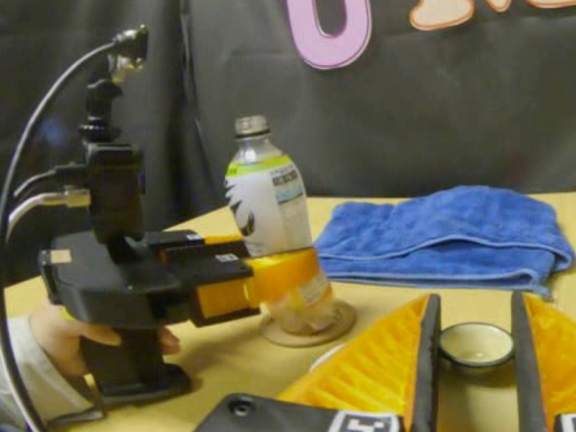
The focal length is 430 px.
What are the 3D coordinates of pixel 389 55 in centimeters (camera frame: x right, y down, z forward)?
(20.2, -38.8, 81.3)

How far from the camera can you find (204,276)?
0.28 meters

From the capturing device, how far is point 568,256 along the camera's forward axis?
1.191ft

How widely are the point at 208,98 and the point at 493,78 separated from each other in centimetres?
85.8

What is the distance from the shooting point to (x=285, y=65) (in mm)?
1039

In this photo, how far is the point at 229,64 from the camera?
1167 millimetres

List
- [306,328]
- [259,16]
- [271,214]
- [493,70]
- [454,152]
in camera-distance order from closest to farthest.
1. [271,214]
2. [306,328]
3. [493,70]
4. [454,152]
5. [259,16]

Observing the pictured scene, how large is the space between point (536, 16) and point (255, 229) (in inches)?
25.86

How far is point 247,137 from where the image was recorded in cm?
36.1

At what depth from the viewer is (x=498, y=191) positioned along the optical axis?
1.684ft

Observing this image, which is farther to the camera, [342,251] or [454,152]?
[454,152]

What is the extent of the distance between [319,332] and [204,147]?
1024mm

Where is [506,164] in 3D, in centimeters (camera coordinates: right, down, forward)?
(42.5, -10.9, 72.9)

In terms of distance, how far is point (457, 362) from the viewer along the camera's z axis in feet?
0.40

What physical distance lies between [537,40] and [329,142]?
0.56 metres

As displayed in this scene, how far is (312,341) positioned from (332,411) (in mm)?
315

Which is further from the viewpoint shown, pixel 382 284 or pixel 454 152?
pixel 454 152

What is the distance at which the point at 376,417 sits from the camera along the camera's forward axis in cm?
7.7

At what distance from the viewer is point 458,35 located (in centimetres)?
69.1

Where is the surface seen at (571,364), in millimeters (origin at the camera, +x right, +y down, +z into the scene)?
(64, 47, 82)

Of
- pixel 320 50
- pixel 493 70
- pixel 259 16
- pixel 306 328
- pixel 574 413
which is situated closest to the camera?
pixel 574 413

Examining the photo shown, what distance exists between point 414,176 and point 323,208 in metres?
0.22

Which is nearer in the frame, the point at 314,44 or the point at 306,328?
the point at 306,328
